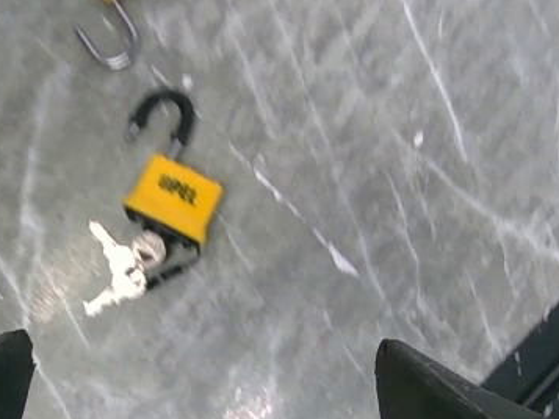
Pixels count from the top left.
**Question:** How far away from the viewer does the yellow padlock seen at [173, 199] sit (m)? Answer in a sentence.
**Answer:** The camera sees the yellow padlock seen at [173, 199] at a depth of 0.330 m.

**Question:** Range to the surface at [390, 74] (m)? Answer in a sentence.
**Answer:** The scene depth at the surface at [390, 74] is 0.386 m.

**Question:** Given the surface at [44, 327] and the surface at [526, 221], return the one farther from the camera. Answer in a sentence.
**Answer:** Between the surface at [526, 221] and the surface at [44, 327], the one that lies farther from the camera is the surface at [526, 221].

